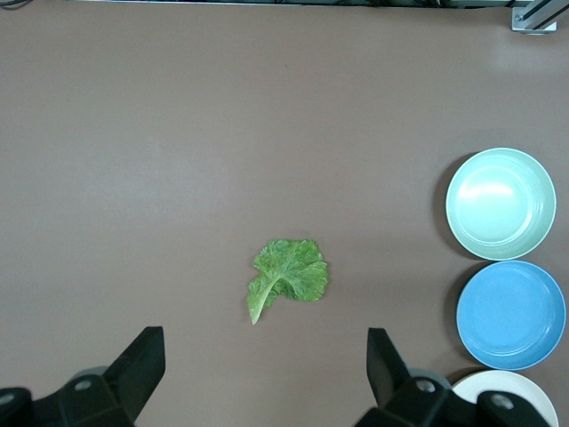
### depth of the surface at (95, 60)
No need to be exact.
60 cm

### What distance is the surface at (38, 198) from the camera at? No need to be exact.
61 cm

### distance camera the surface at (404, 166)
No need to be exact.
62 cm

